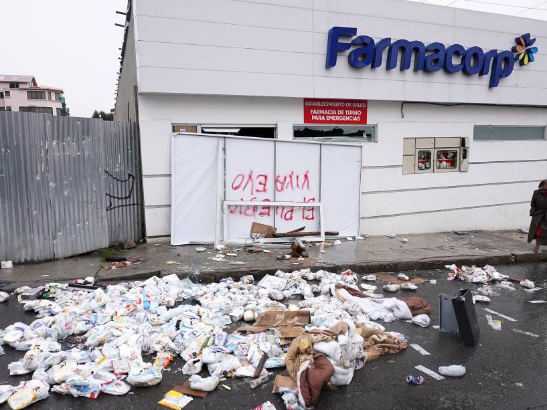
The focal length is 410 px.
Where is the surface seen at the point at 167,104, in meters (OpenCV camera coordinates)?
(-2.10, -2.00, 8.18)

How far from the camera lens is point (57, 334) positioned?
4431 millimetres

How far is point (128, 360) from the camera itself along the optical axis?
12.8ft

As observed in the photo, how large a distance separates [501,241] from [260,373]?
8319 mm

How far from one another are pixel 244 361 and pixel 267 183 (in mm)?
5001

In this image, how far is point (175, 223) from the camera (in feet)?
26.6

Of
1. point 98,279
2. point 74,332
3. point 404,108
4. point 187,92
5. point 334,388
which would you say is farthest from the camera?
point 404,108

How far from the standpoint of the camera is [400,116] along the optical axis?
10.0 metres

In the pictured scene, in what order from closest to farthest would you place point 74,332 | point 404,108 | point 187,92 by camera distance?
1. point 74,332
2. point 187,92
3. point 404,108

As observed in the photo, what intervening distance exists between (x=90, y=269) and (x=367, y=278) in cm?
454

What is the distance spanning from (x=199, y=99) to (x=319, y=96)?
2.63 metres

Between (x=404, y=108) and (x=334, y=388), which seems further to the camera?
(x=404, y=108)

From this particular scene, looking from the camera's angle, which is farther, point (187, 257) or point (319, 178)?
point (319, 178)

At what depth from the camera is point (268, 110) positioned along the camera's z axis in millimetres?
8924

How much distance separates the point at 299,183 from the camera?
29.2ft

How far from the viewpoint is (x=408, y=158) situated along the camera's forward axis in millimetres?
10272

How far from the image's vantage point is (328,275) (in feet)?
22.1

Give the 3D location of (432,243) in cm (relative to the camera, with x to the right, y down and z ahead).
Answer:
(360, 88, 933)

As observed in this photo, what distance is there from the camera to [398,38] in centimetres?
966

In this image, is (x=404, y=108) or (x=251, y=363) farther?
(x=404, y=108)

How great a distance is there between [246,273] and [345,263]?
1803mm

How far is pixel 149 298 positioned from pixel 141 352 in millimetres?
1314

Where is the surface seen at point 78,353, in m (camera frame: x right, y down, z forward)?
(-1.88, 1.44, 4.02)
